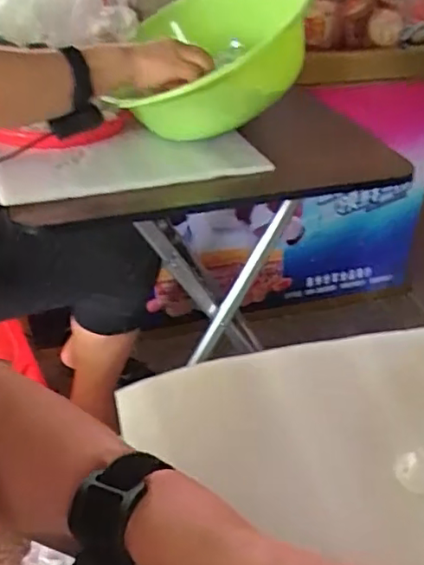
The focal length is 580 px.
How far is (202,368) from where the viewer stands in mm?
450

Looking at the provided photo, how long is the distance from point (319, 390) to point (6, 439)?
23.9 centimetres

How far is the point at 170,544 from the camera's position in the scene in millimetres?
251

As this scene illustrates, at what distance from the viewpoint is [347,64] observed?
56.14 inches

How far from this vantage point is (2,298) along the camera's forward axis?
0.995 metres

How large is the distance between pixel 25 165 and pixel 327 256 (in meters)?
1.016

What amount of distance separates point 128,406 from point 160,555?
0.209 m

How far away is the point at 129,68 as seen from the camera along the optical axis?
0.846m

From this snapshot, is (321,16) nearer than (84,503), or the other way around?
(84,503)

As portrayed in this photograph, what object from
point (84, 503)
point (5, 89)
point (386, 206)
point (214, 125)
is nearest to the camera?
point (84, 503)

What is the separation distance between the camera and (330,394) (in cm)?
45.2

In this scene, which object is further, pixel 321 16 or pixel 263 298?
pixel 263 298

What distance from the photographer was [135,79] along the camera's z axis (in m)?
0.873

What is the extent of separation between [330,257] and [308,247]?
0.349ft

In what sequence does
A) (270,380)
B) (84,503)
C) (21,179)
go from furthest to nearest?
(21,179), (270,380), (84,503)

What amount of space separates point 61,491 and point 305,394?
0.724 feet

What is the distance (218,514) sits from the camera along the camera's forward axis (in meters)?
0.254

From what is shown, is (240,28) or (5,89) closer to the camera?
(5,89)

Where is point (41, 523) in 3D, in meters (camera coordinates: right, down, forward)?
(-0.090, 0.128, 0.302)

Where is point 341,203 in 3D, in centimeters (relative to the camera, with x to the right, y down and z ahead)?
(34.5, -20.1, 157.0)

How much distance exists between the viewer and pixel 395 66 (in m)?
1.366

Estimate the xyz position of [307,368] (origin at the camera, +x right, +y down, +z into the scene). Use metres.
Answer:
(0.075, 0.068, 0.449)

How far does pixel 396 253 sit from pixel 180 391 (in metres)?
1.383
